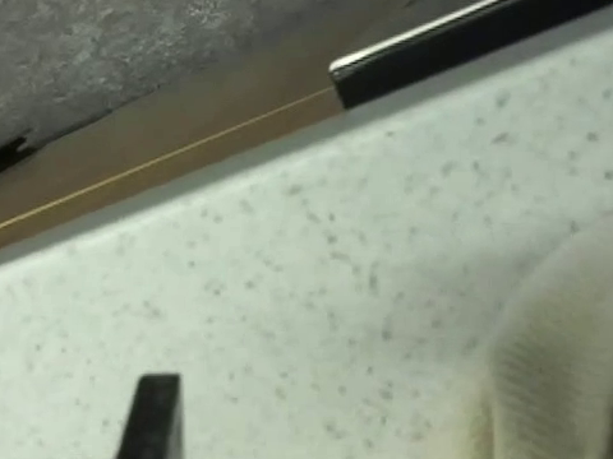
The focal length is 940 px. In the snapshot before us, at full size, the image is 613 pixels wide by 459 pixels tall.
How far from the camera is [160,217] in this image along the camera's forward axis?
0.210m

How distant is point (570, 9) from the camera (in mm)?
226

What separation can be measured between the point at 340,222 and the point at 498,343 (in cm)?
4.1

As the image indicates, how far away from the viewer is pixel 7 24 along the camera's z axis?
1276 millimetres

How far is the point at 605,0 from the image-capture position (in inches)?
8.76

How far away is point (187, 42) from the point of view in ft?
3.976

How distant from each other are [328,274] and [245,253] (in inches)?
0.76

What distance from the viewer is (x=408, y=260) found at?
0.648ft

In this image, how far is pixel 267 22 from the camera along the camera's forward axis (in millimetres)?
1173

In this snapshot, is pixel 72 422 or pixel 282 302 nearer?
pixel 282 302

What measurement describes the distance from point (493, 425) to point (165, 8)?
3.558 ft

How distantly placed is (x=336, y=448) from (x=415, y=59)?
0.327 ft

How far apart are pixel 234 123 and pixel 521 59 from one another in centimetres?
25.4

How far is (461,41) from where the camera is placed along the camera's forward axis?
0.780 ft

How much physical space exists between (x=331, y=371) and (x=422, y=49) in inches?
3.39

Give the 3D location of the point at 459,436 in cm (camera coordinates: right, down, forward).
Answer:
(3.3, 4.6, 20.5)

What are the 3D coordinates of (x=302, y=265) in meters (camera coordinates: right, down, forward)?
(-0.001, 0.008, 0.205)

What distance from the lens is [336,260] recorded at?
0.202 meters

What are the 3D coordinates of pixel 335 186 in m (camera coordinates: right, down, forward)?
(0.006, -0.009, 0.196)
